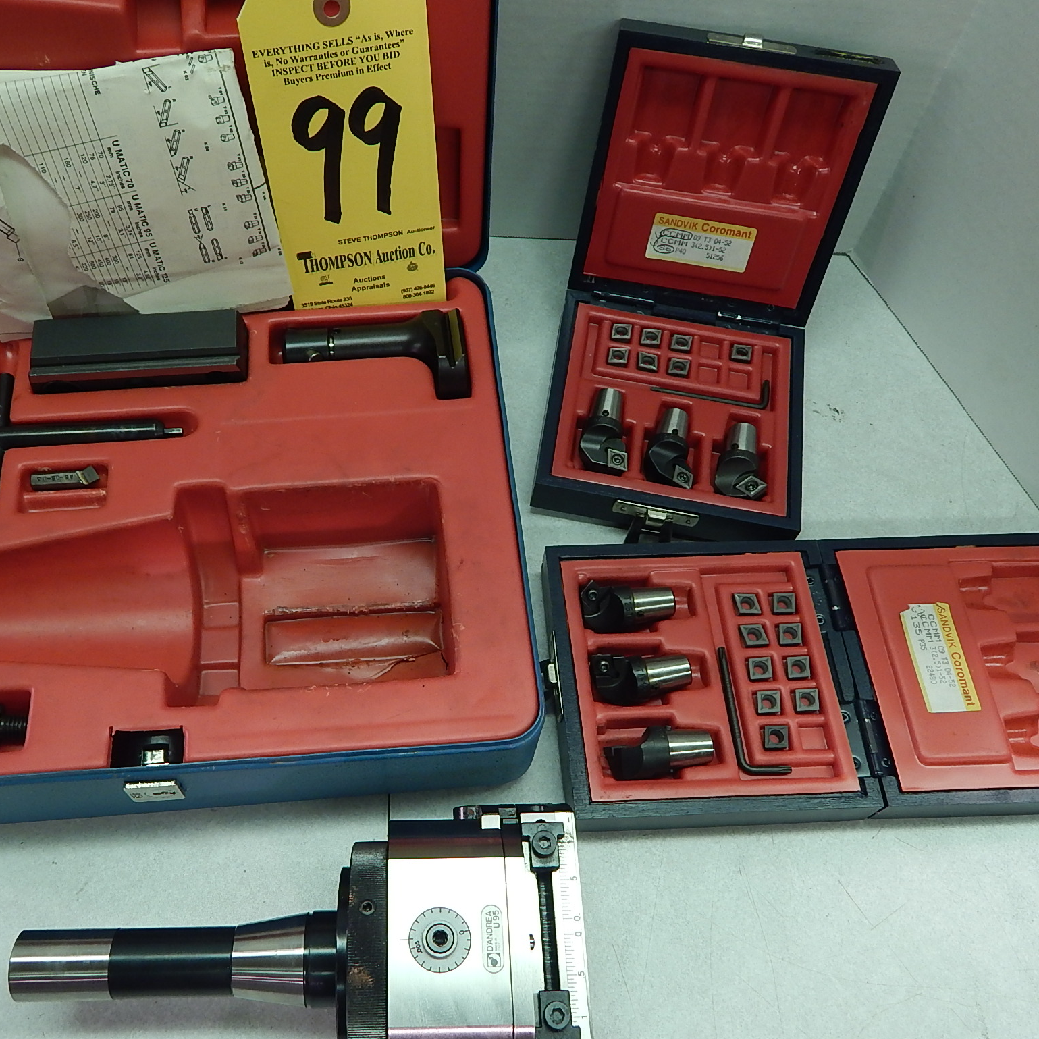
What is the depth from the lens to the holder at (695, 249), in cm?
47.5
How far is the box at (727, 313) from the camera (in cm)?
47.5
